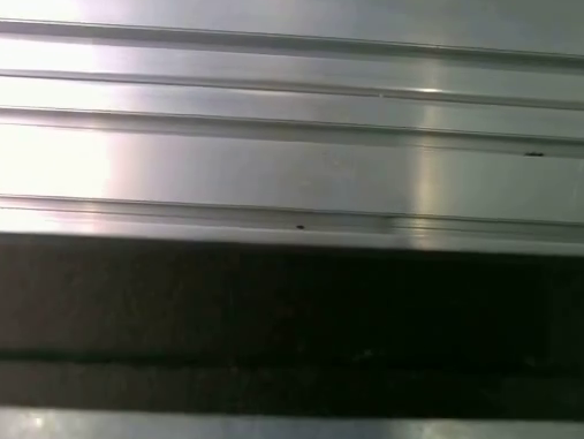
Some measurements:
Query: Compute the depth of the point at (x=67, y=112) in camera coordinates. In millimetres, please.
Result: 204
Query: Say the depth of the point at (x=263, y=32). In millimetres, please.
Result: 207
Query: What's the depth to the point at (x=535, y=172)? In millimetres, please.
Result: 226
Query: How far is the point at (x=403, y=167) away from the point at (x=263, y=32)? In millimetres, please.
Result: 91
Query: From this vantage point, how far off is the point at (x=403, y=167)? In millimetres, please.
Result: 222
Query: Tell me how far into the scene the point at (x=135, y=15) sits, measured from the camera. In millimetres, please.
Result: 203
